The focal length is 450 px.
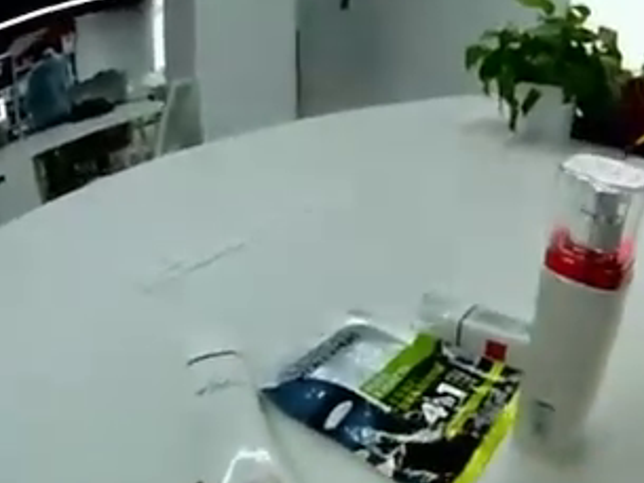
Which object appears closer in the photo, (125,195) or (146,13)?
(125,195)

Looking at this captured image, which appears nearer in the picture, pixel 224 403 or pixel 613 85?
pixel 224 403

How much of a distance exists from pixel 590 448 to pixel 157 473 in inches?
10.62

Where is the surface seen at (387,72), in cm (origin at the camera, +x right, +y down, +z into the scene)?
(39.6, -120.9, 303.7)

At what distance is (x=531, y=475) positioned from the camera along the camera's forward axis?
0.665ft

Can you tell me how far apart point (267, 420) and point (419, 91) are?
293.9 centimetres

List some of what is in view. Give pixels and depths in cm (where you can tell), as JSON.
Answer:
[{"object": "potted plant", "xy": [552, 45], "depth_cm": 78.3}, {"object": "white table", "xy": [55, 330]}, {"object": "white tube", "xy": [235, 460], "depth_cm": 22.4}, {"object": "small bottle", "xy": [467, 325], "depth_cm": 29.2}, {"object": "white bottle", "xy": [571, 319], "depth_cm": 17.4}]

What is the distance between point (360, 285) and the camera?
0.41 m

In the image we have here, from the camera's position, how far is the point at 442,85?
274.8cm

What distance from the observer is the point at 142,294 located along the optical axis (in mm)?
443

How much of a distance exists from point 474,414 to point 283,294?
0.21m

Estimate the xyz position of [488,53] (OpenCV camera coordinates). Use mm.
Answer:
(344, -440, 909)

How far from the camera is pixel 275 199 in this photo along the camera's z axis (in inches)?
25.14

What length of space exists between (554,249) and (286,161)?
68.8cm

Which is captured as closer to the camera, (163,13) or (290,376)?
(290,376)

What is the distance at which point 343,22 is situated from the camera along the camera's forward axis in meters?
3.17

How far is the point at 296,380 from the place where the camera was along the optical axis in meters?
0.30

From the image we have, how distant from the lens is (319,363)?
0.31 m
